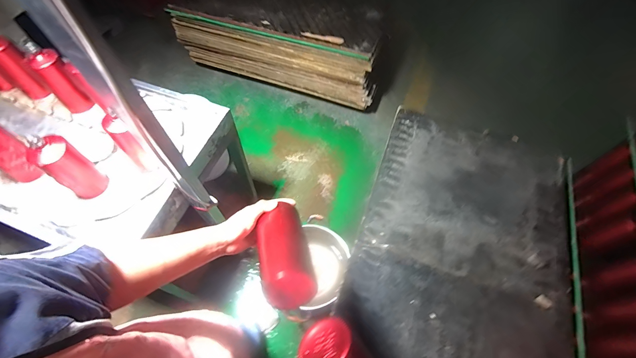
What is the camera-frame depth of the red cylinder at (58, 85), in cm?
88.1
